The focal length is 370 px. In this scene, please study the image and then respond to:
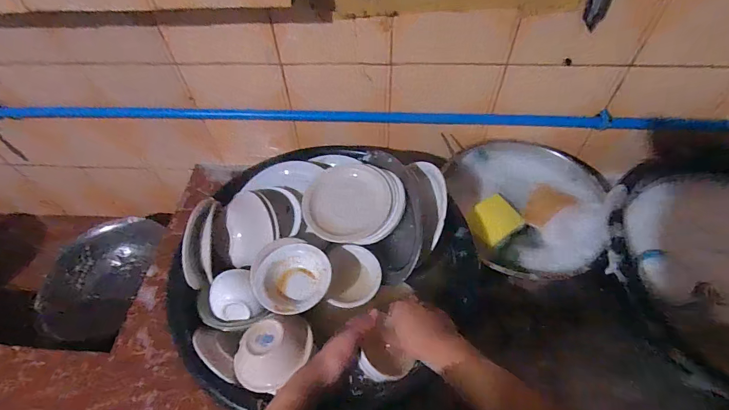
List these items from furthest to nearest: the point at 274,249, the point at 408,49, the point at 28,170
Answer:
the point at 28,170 → the point at 408,49 → the point at 274,249

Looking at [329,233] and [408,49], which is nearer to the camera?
[329,233]

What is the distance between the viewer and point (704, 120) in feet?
2.264

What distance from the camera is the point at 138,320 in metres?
0.667

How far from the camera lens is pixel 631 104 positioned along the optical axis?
685mm

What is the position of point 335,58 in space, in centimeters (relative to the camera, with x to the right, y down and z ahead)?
(-5.2, -26.0, 65.9)

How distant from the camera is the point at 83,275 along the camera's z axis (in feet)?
3.105

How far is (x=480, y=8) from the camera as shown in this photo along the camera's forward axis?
0.584 metres

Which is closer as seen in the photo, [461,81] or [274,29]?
[274,29]

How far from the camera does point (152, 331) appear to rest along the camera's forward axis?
656mm

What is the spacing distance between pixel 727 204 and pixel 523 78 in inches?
17.67

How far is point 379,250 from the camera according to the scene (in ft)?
1.963

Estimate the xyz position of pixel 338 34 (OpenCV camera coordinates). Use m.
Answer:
(-0.044, -0.288, 0.625)

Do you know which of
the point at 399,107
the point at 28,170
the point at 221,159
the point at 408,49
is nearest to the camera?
the point at 408,49

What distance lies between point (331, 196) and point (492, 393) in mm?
357

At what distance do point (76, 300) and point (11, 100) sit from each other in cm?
50.1

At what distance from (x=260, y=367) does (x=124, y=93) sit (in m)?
0.946

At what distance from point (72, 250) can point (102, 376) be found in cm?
46.4

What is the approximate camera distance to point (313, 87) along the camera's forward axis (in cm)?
71.2

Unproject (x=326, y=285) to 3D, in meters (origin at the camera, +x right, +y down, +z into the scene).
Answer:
(-0.056, 0.118, 0.540)

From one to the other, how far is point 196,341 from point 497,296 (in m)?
0.506

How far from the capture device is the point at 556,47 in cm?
61.7

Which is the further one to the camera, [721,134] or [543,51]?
[721,134]
